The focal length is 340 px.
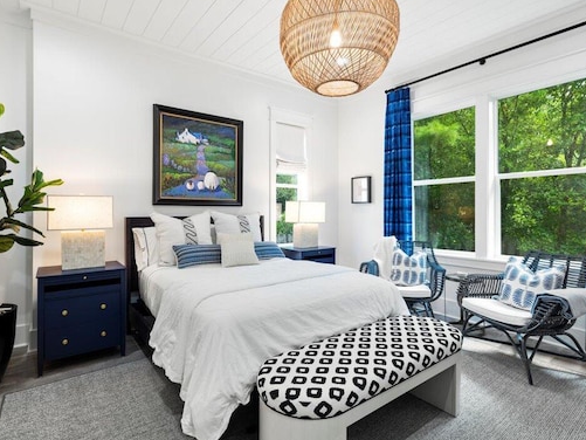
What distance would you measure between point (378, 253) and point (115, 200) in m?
2.81

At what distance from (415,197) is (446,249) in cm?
74

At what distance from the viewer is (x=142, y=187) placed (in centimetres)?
344

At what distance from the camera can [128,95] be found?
3330 millimetres

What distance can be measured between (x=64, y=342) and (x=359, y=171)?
151 inches

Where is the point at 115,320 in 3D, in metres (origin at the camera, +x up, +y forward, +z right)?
(-0.81, 2.74, -1.44)

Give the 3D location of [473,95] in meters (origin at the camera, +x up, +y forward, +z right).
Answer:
(1.35, 3.67, 1.94)

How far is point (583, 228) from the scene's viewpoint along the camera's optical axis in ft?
10.1

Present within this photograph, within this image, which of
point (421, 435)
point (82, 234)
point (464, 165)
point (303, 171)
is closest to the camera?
point (421, 435)

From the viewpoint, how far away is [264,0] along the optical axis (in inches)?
107

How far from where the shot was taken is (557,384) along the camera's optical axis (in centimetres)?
241

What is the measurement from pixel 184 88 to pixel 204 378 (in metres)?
3.11

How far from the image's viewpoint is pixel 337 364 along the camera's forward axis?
165 centimetres

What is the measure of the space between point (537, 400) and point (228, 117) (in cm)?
375

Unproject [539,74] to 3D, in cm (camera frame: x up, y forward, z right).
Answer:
(136, 317, 229)

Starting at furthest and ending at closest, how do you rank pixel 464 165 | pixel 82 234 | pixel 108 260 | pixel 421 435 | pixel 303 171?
pixel 303 171 > pixel 464 165 > pixel 108 260 > pixel 82 234 > pixel 421 435

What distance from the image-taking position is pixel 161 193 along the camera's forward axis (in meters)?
3.52

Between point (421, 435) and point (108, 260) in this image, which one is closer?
point (421, 435)

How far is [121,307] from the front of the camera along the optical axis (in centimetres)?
276

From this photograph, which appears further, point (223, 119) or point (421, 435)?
point (223, 119)

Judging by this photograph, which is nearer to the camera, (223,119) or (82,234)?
(82,234)

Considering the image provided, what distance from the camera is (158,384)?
2356mm

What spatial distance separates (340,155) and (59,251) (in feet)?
12.2
